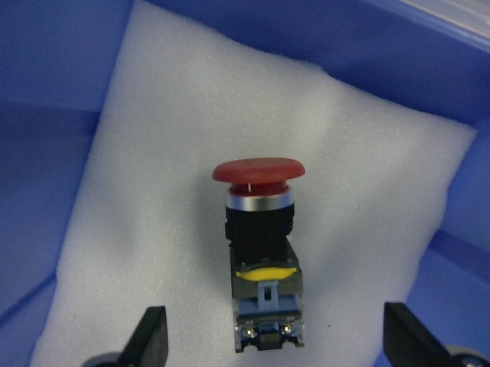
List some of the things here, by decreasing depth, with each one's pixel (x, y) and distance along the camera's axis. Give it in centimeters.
white foam sheet: [185, 99], 16.7 cm
red emergency stop button: [266, 176], 14.3 cm
blue plastic bin: [57, 57], 11.7 cm

